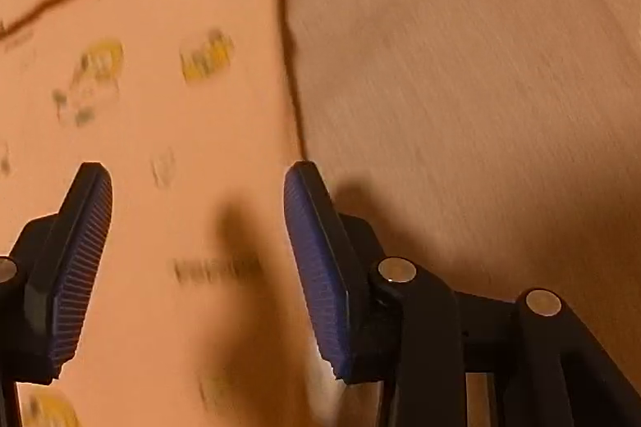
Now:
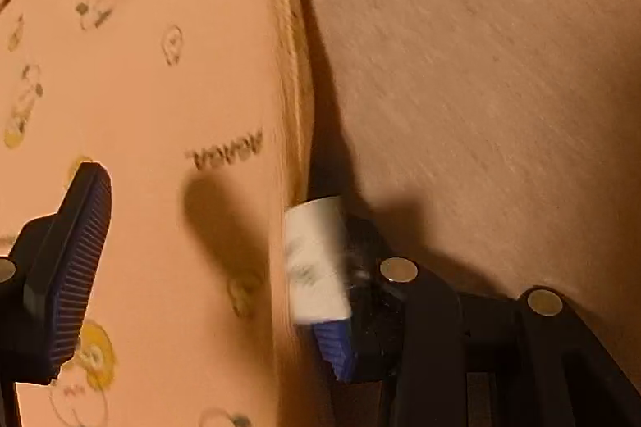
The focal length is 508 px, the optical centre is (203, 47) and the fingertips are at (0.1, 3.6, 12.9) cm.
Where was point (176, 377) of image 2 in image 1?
out of view
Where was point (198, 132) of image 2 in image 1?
[182, 252]
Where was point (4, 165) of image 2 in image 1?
out of view
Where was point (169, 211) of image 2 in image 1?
[146, 314]
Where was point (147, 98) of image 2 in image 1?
[129, 210]
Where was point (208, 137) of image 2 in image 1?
[192, 256]
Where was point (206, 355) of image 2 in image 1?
out of view
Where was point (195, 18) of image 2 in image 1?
[189, 152]
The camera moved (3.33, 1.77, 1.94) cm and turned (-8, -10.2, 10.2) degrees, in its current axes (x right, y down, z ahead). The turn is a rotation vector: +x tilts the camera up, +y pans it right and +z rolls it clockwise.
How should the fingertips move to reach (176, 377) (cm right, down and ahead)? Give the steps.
In image 1: out of view, so can't triangulate
Depth by eye ≈ 11.6 cm
Right of the camera ≈ -0.7 cm
Down from the camera ≈ 8.9 cm
Offset = (right, down, depth) − fingertips = (-0.7, 8.9, 11.6) − (0.1, 3.6, 12.9) = (-0.8, 5.3, -1.3) cm
If I closed now, would that point be between the fingertips? no
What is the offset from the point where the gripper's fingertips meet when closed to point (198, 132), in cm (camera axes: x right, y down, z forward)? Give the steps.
In image 1: (182, 252)
Lens distortion: small
Corrected for the turn = (182, 252) rotated by (8, 10.2, -10.2) degrees = (301, 168)
Shift in x = 301 − 198 = 103 px
Pixels from centre = 301 − 203 = 98 px
Depth = (focal length × move right − pixels from centre × move ahead) ÷ shift = (508 × 3.33 − 98 × 1.94) ÷ 103 = (1691.64 − 190.12) ÷ 103 = 1501.52 ÷ 103 = 14.6 cm
Right of the camera = (x − centre x) × depth ÷ focal length = (198 − 203) × 14.6 ÷ 508 = -0.1 cm
Down from the camera = (y − centre y) × depth ÷ focal length = (132 − 47) × 14.6 ÷ 508 = 2.4 cm
Offset = (right, down, depth) − fingertips = (-0.1, 2.4, 14.6) − (0.1, 3.6, 12.9) = (-0.2, -1.2, 1.7) cm
If I closed now, would that point be between the fingertips? no
